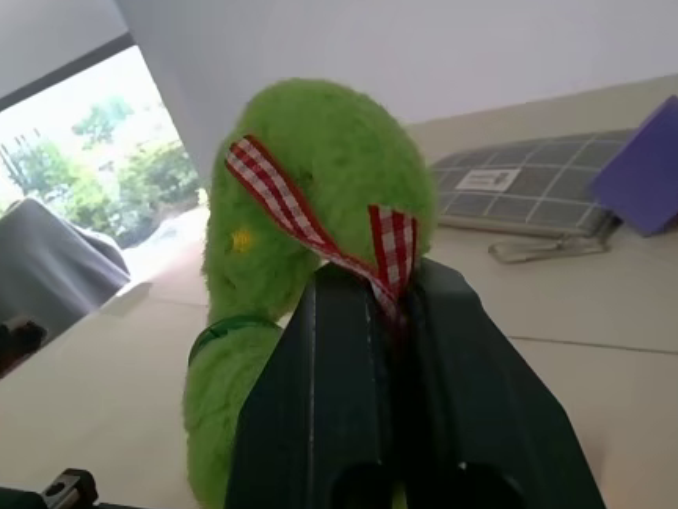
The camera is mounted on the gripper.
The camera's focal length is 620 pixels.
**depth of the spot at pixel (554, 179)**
18.1 inches.

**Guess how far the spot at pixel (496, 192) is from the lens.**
18.9 inches.

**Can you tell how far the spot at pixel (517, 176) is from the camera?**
19.0 inches.

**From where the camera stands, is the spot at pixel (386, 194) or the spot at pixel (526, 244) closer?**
The spot at pixel (386, 194).

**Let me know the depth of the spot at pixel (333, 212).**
3.5 inches.

